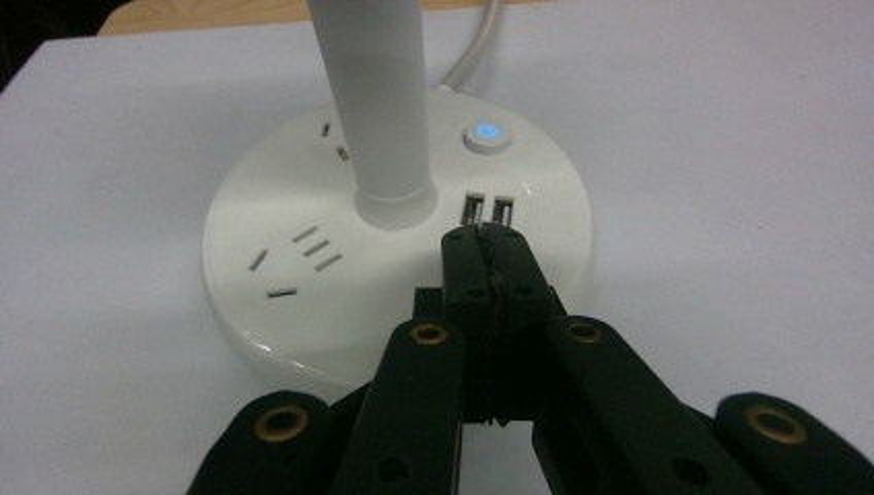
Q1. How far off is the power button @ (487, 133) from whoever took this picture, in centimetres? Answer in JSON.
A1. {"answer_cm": 14.9}

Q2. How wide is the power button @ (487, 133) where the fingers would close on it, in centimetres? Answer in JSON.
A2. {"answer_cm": 1.6}

